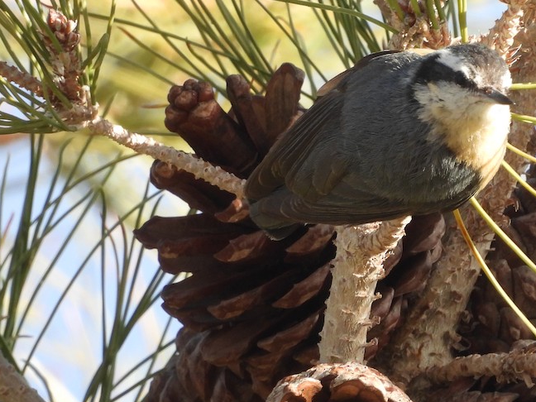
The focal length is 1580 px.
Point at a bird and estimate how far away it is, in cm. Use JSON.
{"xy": [387, 141], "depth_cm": 50.0}
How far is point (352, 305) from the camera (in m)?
0.482
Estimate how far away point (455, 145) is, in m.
0.476
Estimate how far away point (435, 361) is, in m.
0.529
